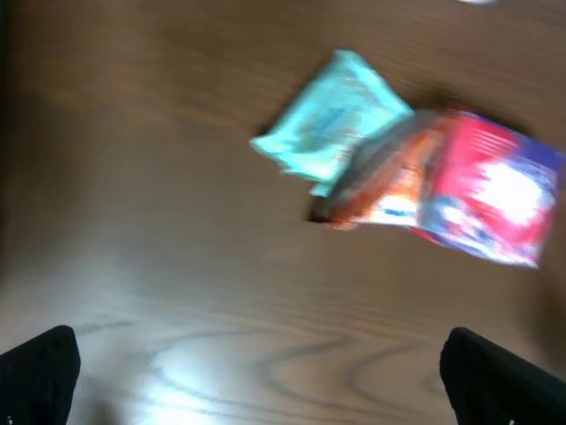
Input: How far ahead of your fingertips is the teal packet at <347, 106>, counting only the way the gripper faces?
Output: Around 290 mm
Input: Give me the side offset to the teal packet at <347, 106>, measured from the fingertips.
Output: Right by 83 mm
